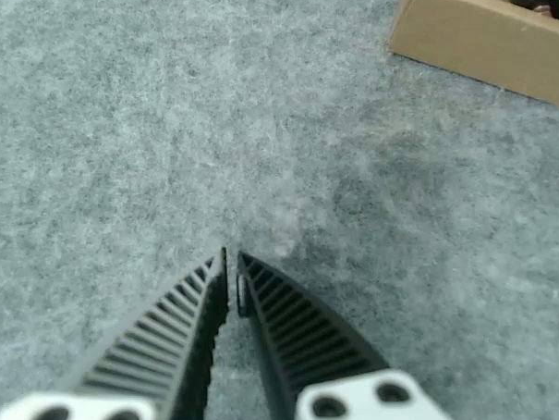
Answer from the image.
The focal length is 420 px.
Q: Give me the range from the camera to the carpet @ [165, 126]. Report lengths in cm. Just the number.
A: 15.9
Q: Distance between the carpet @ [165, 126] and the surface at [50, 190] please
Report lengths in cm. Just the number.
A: 4.7
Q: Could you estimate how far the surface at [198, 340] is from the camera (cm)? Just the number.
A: 9.3
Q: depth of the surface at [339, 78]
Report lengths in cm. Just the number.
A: 16.8
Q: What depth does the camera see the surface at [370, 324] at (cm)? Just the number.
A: 14.1
